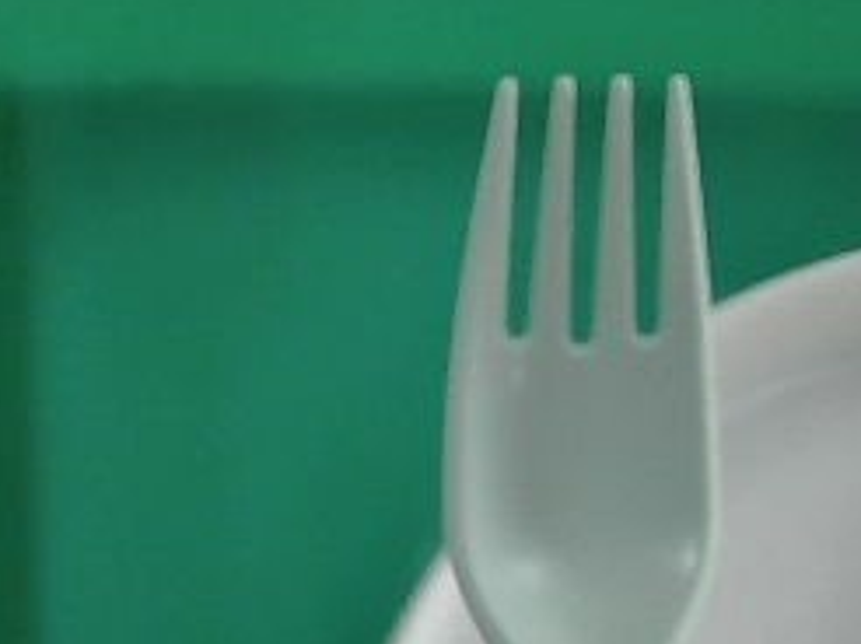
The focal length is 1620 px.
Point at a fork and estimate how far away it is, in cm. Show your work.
Position in the image: (575, 526)
Endpoints: (470, 616), (691, 616)
Span in the image = 691 - 470 = 221 px
Physical span ~ 2.0 cm
Depth = focal length * physical span / span in the image = 1620 * 2.0 / 221 = 14.7 cm
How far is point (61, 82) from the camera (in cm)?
21.2
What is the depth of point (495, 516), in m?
0.152
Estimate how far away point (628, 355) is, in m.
0.162
